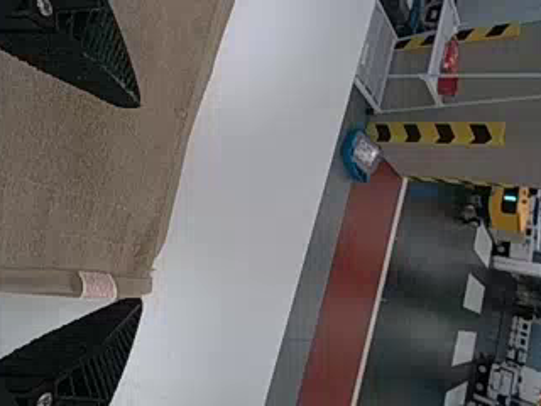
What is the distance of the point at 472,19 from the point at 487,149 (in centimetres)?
81.5

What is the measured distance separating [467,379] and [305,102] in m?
7.88

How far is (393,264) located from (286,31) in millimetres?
2942

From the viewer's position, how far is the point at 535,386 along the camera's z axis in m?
9.78

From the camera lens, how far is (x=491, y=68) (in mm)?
2002

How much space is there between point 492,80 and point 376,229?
49.02 inches

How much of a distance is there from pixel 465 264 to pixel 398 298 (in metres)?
2.82

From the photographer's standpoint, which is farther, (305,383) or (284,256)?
(305,383)

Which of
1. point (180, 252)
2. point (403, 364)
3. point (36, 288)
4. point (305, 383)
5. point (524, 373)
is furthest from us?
point (524, 373)

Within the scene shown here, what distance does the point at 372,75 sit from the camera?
218.5 centimetres

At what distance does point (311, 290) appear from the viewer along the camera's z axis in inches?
84.42

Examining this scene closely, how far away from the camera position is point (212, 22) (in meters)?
0.34

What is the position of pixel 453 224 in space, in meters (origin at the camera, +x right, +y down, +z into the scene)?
(2.339, 0.269, 4.561)

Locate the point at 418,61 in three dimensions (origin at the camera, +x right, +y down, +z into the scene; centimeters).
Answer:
(93.3, -89.1, 225.9)

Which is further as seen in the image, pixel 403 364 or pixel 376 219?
pixel 403 364

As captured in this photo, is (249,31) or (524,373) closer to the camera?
(249,31)

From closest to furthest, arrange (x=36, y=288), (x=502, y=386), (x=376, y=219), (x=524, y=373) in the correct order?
(x=36, y=288)
(x=376, y=219)
(x=502, y=386)
(x=524, y=373)

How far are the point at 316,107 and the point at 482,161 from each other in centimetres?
211.5

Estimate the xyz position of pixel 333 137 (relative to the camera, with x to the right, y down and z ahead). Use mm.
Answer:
(94, -96, 539)

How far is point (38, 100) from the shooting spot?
0.25 metres

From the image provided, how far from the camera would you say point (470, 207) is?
522.7 cm

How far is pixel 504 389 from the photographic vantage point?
758.9cm

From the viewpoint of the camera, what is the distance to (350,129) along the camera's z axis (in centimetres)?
221.6
